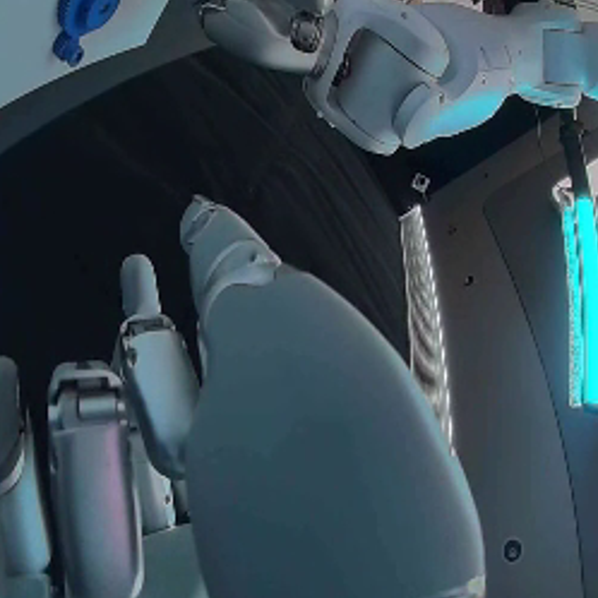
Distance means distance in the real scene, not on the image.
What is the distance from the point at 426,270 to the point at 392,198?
0.865 meters

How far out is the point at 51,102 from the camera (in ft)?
0.827

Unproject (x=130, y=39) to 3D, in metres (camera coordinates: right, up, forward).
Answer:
(-0.178, 0.245, 0.293)

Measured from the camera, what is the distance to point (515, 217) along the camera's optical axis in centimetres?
195.9

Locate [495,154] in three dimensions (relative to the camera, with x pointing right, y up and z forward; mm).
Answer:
(1708, 985, 2469)

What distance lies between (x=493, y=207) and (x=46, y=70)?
2.582 m

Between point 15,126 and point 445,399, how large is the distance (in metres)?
1.818

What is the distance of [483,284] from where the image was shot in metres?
1.859

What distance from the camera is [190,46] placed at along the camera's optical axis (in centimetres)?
51.0

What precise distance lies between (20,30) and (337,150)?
221.8 cm

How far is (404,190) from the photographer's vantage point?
2.924 meters

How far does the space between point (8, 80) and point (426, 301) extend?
2242 mm

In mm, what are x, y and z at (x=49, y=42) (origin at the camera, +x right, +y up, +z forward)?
(-184, 171, 173)

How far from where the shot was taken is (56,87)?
0.801ft

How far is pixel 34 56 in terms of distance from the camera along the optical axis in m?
0.168

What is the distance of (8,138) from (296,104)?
1936 mm

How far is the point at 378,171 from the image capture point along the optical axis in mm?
2889

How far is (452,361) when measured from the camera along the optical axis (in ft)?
5.606
